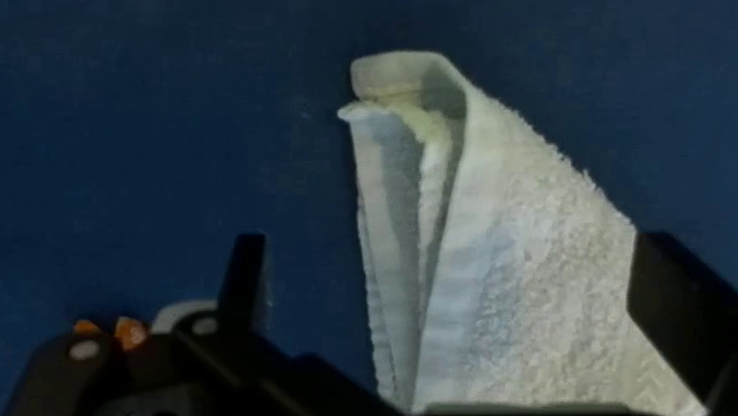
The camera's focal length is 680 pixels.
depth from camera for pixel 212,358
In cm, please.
10.6cm
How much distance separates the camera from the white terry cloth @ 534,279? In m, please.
0.226m
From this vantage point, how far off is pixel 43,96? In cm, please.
22.3cm
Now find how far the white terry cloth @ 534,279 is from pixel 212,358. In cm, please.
14.3cm
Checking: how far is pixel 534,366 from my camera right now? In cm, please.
23.7cm
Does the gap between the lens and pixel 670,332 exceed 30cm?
no
